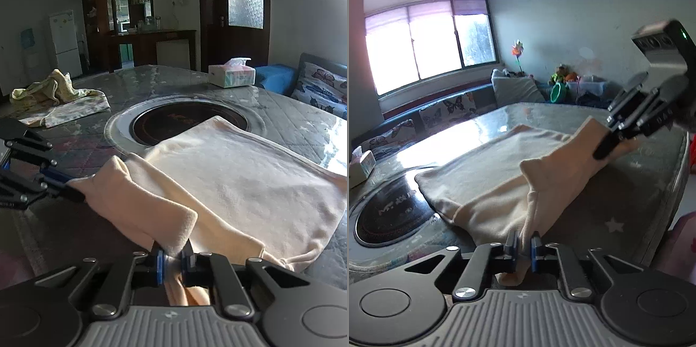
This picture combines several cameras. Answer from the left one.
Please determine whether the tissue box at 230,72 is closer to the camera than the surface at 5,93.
yes
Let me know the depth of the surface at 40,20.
~307.0 centimeters
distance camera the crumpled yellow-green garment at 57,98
~58.1 centimeters
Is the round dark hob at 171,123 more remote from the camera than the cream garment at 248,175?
yes
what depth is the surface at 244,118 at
~46.3 centimeters
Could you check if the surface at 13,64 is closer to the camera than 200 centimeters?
no
